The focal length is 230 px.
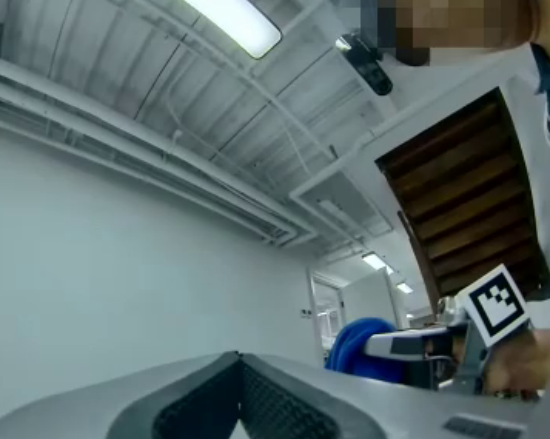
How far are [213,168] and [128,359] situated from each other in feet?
4.433

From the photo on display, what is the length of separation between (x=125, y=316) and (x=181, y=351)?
43.7 cm

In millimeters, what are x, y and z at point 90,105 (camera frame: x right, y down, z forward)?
(-997, -672, 991)

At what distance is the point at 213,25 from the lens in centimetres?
112.5

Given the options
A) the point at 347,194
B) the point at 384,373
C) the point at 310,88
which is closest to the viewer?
the point at 384,373

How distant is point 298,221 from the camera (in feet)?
7.562

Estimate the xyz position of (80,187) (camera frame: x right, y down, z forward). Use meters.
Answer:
(-1.268, -0.245, 1.219)

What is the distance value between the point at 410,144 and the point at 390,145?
0.876 ft

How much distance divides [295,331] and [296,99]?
7.149ft

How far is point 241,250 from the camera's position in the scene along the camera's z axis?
87.43 inches

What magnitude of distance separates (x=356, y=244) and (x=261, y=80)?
2.304 m

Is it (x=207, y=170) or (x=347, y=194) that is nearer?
(x=207, y=170)

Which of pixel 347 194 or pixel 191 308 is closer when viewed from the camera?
pixel 191 308

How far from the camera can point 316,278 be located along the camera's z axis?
10.616ft

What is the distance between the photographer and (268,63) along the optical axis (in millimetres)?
1410

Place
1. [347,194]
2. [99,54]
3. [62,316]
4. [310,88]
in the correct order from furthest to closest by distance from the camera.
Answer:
[347,194] → [310,88] → [99,54] → [62,316]

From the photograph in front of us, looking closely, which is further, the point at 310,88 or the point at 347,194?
the point at 347,194

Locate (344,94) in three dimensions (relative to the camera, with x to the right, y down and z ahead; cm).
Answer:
(53.8, -93.8, 166.6)

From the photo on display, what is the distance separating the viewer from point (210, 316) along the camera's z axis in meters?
1.598

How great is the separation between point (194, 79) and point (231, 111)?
355 millimetres

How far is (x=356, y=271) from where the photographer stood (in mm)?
4352

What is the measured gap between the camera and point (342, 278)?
12.993ft

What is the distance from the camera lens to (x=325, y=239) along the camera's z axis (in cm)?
330.8
